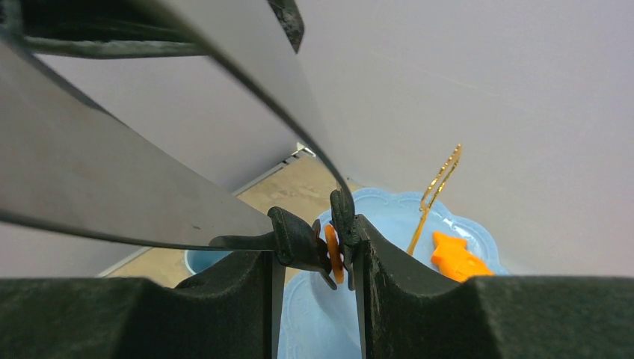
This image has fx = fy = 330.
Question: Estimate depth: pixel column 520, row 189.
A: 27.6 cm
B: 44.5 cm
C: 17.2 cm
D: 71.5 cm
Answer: B

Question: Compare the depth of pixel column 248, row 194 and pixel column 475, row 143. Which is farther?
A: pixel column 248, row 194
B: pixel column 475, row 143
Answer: A

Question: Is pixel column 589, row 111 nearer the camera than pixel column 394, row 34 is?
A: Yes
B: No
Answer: A

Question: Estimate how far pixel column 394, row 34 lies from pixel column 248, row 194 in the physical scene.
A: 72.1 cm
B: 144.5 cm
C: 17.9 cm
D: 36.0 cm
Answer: D

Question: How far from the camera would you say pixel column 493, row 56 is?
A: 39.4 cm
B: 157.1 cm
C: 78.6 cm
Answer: A

